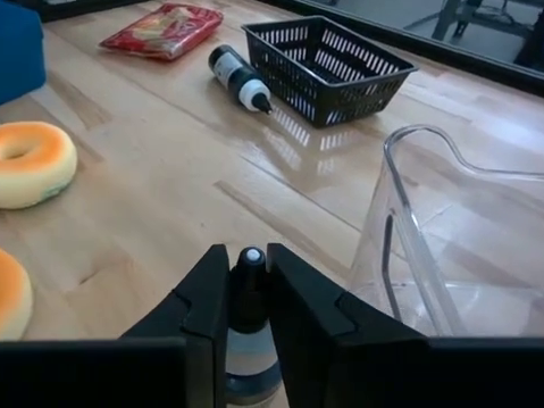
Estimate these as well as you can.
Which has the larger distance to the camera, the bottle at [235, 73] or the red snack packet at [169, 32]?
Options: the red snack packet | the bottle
the red snack packet
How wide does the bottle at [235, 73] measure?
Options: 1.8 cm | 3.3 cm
3.3 cm
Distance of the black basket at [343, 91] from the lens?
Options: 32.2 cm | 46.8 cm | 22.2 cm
32.2 cm
